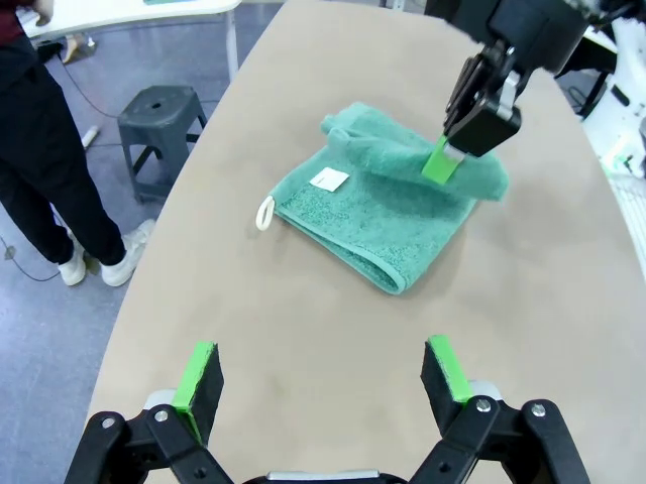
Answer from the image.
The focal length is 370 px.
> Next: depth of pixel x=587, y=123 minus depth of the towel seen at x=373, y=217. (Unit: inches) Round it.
Roughly 13 inches
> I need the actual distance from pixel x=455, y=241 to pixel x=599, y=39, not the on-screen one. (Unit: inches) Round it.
Roughly 73 inches
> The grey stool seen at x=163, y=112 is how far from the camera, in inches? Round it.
Roughly 46 inches
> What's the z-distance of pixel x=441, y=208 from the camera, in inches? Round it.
Roughly 14 inches
